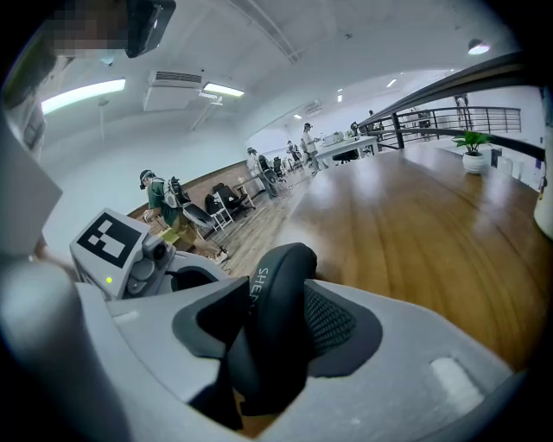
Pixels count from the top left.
Point (234, 169) is how far from point (284, 260)? Answer in m. Just the number.
4.57
Tell me the distance between the camera and point (257, 126). Answer in m. Just the number.
3.80
What's the z-distance of point (240, 136) from the camera? Answer in m. Just the number.
4.24
